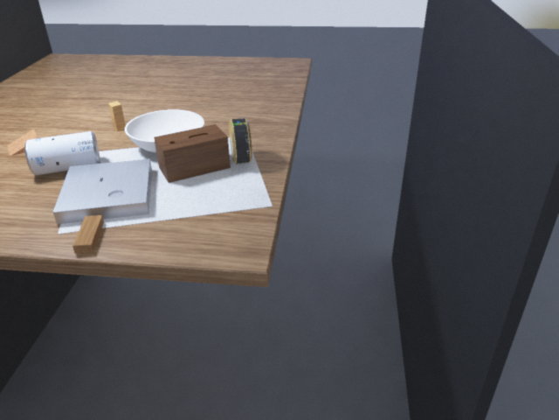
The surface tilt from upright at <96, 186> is 89°.
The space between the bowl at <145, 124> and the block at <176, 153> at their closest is 8 mm.
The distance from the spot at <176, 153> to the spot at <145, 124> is 217 mm.
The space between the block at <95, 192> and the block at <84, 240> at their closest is 8 mm.
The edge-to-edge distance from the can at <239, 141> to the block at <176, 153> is 7 mm.
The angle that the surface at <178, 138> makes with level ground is 1°.
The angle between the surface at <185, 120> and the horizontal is 58°.
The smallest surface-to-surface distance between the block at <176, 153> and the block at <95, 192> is 14 mm.
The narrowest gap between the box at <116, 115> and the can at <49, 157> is 123 mm.
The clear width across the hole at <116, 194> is 25 mm.
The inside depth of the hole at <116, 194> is 3 mm.
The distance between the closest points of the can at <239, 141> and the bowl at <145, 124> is 61 mm.
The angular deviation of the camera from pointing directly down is 56°.
